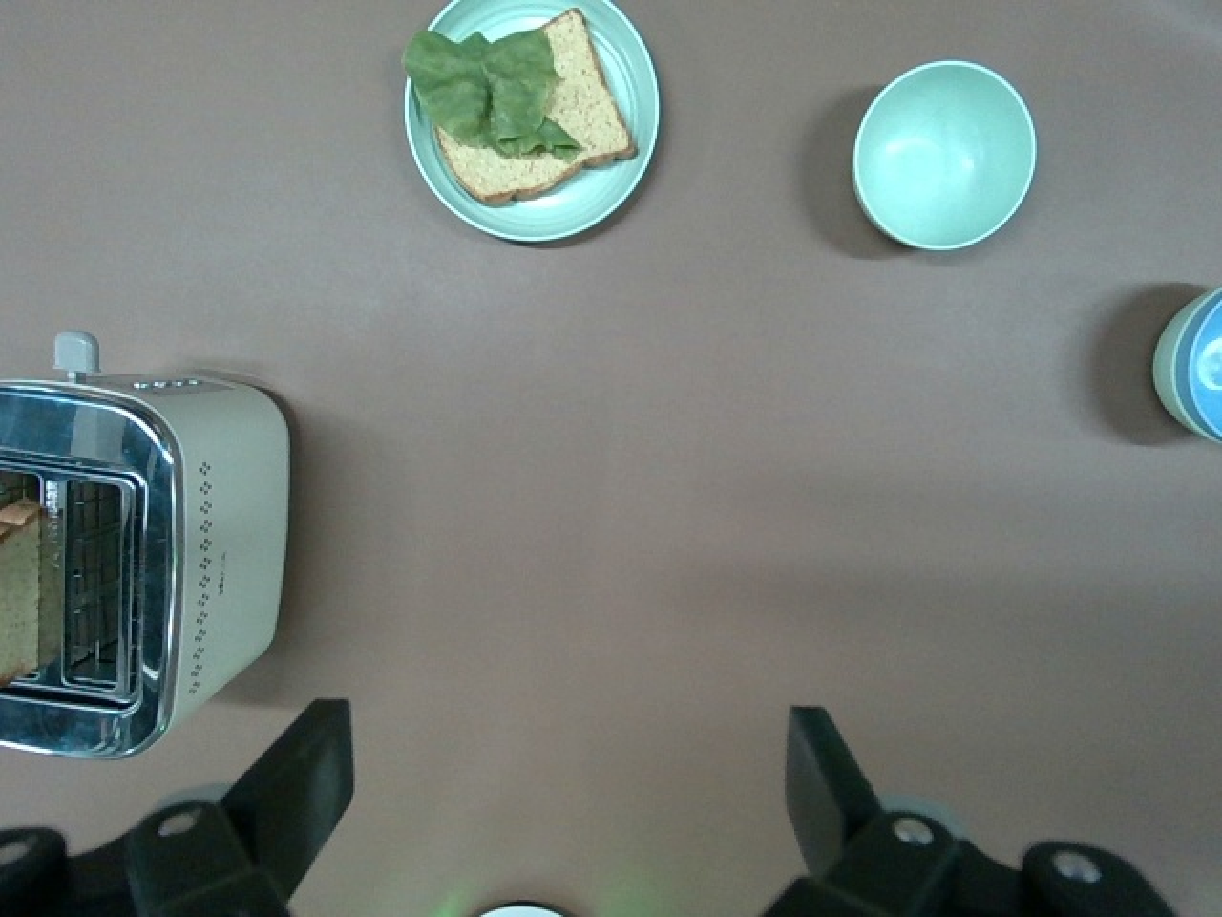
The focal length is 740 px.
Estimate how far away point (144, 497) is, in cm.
46.2
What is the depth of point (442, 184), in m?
0.585
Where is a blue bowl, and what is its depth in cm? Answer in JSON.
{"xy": [944, 153], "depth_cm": 58.0}
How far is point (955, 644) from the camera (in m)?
0.653
